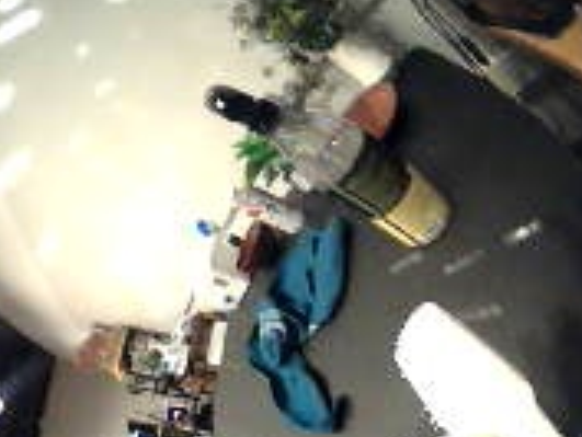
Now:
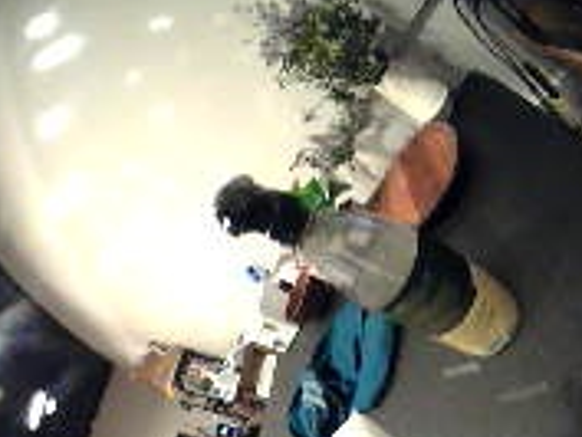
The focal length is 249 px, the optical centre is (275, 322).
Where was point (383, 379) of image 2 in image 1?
[339, 287]
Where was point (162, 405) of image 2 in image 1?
[109, 396]
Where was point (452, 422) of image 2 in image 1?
[405, 304]
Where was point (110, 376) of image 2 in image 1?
[53, 371]
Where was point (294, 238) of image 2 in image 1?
[269, 125]
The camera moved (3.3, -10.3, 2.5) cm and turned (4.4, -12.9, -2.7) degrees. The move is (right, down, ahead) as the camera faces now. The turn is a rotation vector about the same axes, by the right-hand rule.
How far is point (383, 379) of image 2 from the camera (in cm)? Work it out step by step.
Match in image 1: (339, 287)
Lens distortion: too large to triangulate
Depth by eye ≈ 35.9 cm
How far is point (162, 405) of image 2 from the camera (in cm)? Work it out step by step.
Match in image 1: (109, 396)
Lens distortion: too large to triangulate
Depth by eye ≈ 543.9 cm
